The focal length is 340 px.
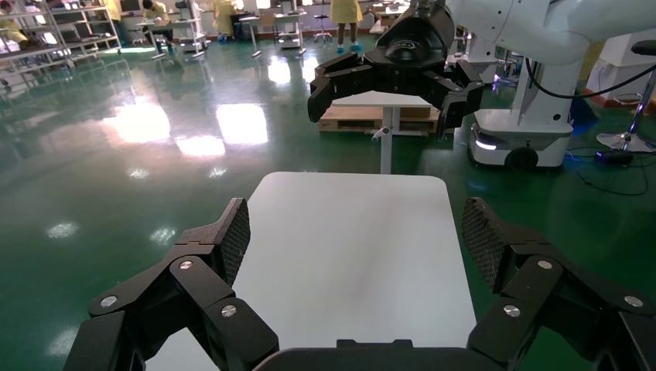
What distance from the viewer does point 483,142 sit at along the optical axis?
1957mm
